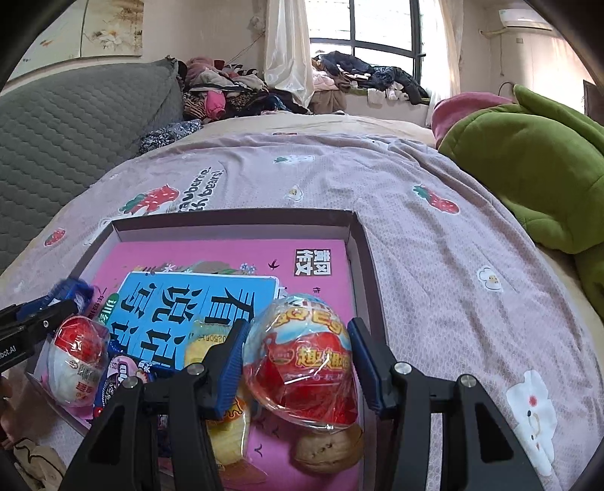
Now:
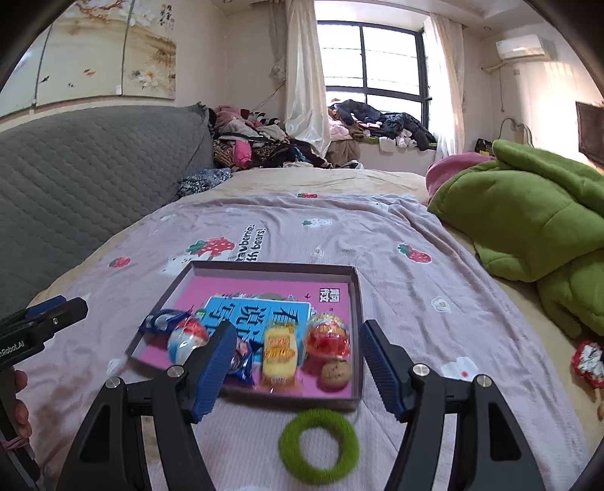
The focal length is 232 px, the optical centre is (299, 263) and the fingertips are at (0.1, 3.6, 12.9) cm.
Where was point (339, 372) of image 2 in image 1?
[337, 455]
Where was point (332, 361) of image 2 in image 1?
[321, 433]
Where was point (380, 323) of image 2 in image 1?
[404, 314]
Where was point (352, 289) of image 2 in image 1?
[353, 249]
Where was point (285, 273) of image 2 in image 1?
[239, 226]
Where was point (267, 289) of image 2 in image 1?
[210, 254]
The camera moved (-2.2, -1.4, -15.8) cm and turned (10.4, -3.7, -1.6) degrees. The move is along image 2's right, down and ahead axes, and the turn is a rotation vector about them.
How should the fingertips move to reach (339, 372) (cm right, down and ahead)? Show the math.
In image 1: (337, 455)
Lens distortion: too large to triangulate
Depth by eye: about 21.8 cm
Right of the camera: about 4.1 cm
Down from the camera: about 11.1 cm
From the fingertips = (right, down, depth) - fingertips = (4.1, 11.1, 21.8) - (0.1, 3.6, 12.9) = (4.0, 7.5, 8.9) cm
Between the fingers? no
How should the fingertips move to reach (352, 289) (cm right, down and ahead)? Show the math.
In image 1: (353, 249)
Lens distortion: small
Without the rotation = (353, 249) rotated by (-10.4, 3.7, 1.6) degrees = (369, 293)
Shift in x = 369 - 352 = 17 px
Pixels from centre = 369 - 299 = 70 px
Depth = (focal length * move right - pixels from centre * move ahead) / shift = (232 * (-2.2) - 70 * (-15.8)) / 17 = (-510.4 - (-1106)) / 17 = 595.6 / 17 = 35.0 cm
Right of the camera = (x - centre x) * depth / focal length = (352 - 299) * 35.0 / 232 = 8.0 cm
Down from the camera = (y - centre y) * depth / focal length = (289 - 263) * 35.0 / 232 = 3.9 cm
From the fingertips = (right, down, depth) - fingertips = (8.0, 3.9, 35.0) - (0.1, 3.6, 12.9) = (7.9, 0.3, 22.1) cm
Between the fingers? no
